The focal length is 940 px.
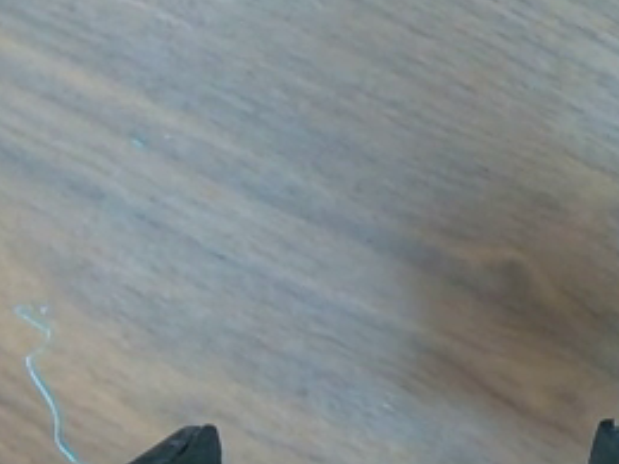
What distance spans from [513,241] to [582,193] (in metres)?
0.020

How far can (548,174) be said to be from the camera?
222 mm

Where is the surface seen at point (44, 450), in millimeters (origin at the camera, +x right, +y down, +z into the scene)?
(-74, 62, 266)

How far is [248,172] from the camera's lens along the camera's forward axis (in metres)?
0.244

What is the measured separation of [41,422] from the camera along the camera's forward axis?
266mm

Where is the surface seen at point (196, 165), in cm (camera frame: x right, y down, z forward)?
(-2.8, -1.7, 24.8)

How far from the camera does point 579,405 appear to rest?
0.222 metres

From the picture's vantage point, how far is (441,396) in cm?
23.3

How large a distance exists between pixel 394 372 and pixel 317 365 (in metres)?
0.020

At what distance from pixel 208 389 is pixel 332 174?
0.066 m

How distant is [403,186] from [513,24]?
1.81 inches

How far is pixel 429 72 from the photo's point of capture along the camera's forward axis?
0.751ft

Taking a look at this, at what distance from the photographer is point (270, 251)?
24.3 centimetres

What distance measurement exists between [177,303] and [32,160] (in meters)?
0.055

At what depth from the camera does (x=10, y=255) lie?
0.265m

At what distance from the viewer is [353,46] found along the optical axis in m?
0.234

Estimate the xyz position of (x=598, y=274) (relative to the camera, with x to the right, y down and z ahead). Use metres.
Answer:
(0.069, 0.010, 0.220)

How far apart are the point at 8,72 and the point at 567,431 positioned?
0.173 meters
